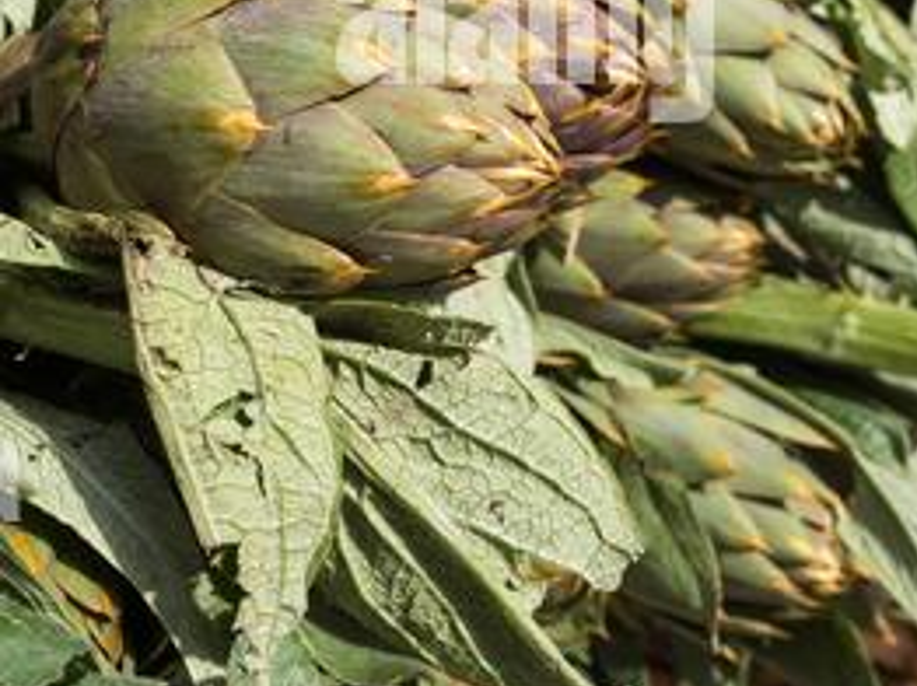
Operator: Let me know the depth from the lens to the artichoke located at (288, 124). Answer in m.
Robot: 0.697
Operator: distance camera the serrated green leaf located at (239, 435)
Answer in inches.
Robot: 26.5
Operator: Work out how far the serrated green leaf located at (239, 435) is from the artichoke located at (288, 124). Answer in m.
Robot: 0.075
